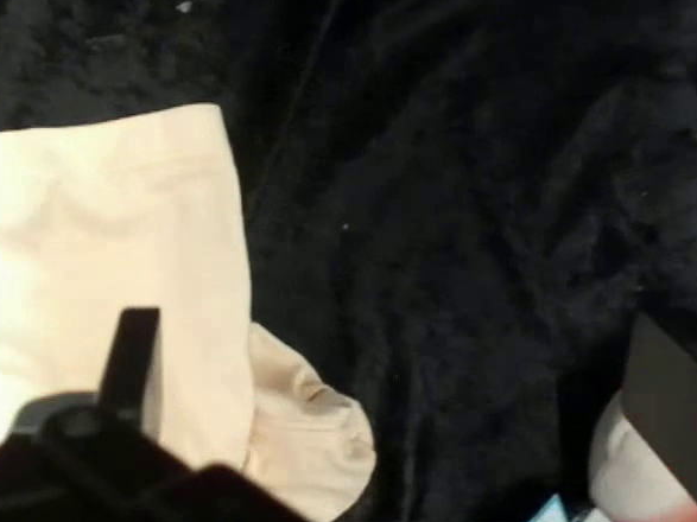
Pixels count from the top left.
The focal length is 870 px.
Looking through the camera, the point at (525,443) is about 342 mm away.
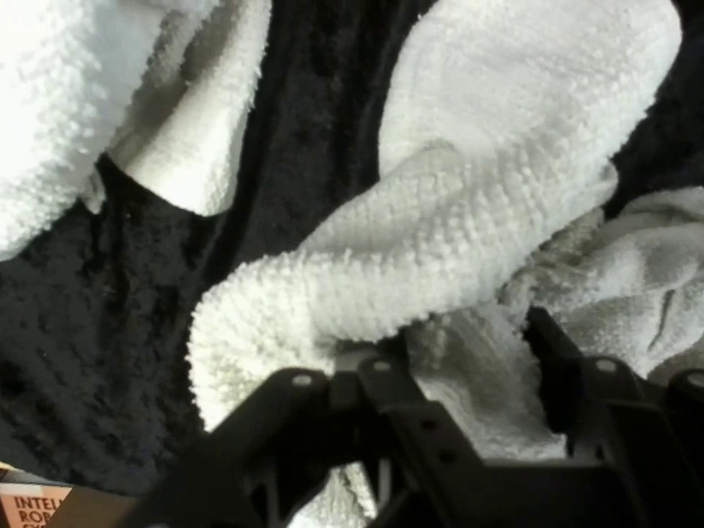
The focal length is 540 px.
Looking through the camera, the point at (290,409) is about 109 mm away.
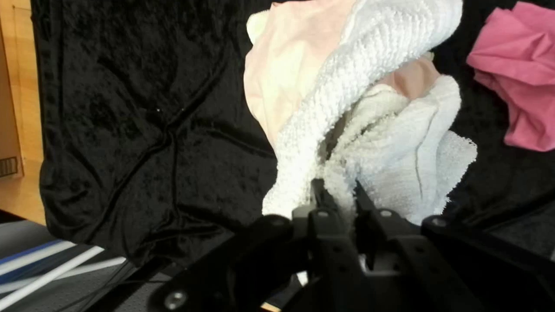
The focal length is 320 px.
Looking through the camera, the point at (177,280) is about 91 mm away.
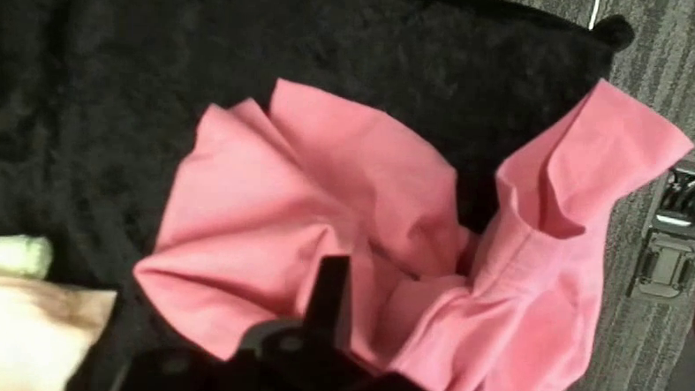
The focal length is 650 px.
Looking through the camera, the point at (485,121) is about 290 mm away.
